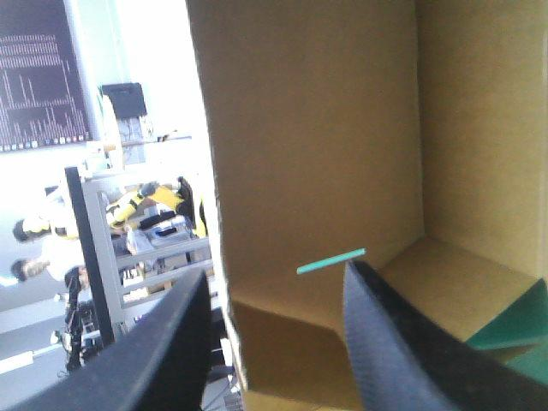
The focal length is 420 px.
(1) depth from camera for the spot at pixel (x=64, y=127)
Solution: Around 3.68 metres.
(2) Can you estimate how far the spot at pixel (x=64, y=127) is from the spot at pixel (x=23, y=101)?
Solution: That's roughly 0.36 metres.
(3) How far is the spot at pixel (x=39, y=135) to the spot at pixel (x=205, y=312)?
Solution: My estimate is 4.00 metres.
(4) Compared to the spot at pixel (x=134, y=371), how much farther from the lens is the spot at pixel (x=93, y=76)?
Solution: 3.66 metres, approximately.
